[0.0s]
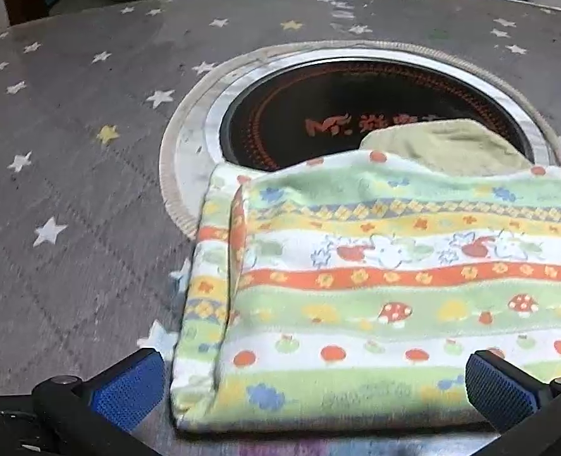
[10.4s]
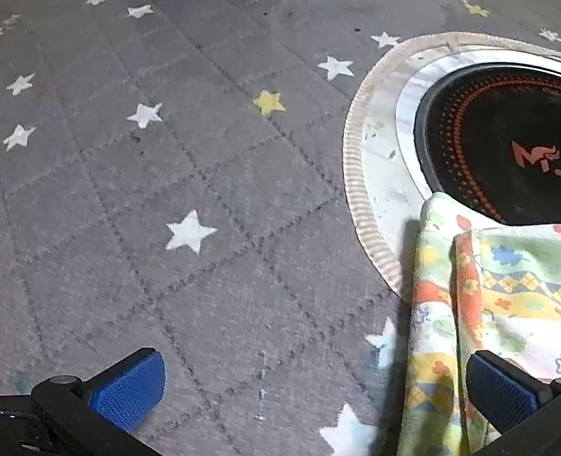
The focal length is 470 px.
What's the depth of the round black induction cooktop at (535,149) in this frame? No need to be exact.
11 in
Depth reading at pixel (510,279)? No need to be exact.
7 in
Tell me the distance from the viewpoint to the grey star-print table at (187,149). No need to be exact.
10 in
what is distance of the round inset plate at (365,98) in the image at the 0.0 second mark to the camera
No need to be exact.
15 in
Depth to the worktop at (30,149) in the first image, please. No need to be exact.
14 in
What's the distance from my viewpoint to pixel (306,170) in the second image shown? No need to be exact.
10 in
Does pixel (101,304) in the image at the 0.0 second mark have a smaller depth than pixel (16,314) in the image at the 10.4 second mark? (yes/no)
no
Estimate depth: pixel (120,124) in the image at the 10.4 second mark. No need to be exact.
11 in
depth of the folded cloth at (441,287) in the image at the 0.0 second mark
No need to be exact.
8 in
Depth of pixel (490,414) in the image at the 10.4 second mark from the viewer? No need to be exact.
5 in
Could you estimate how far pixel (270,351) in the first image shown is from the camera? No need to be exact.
7 in
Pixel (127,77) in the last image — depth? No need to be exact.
12 in
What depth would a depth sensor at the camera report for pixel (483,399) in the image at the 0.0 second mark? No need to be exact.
5 in
